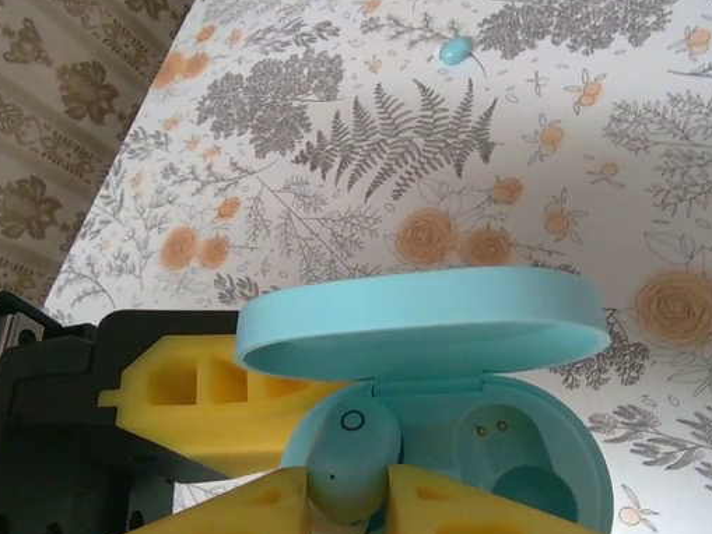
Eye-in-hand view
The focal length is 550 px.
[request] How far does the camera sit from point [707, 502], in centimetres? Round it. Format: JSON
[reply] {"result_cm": 24}
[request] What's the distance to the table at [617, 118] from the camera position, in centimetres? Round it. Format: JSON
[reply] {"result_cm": 33}
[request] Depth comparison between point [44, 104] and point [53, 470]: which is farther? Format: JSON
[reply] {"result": "point [44, 104]"}
